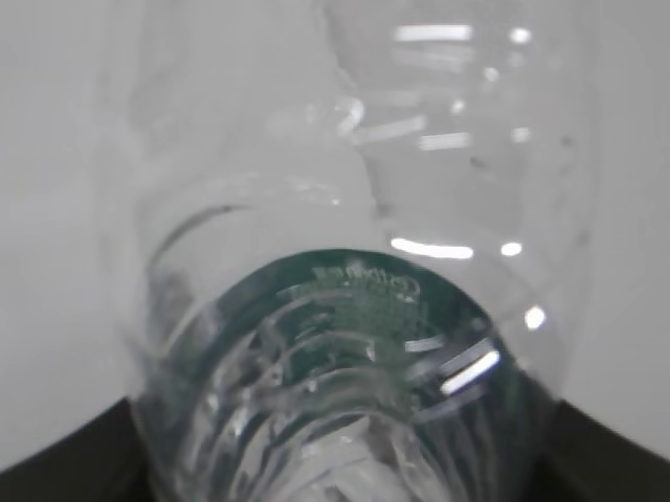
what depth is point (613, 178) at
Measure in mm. 345 mm.
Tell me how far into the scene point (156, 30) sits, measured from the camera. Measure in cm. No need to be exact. 34 cm.
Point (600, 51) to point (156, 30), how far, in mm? 308 mm.
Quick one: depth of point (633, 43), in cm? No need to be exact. 36 cm.
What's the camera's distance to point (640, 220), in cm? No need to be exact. 33 cm.
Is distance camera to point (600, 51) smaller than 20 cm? No.
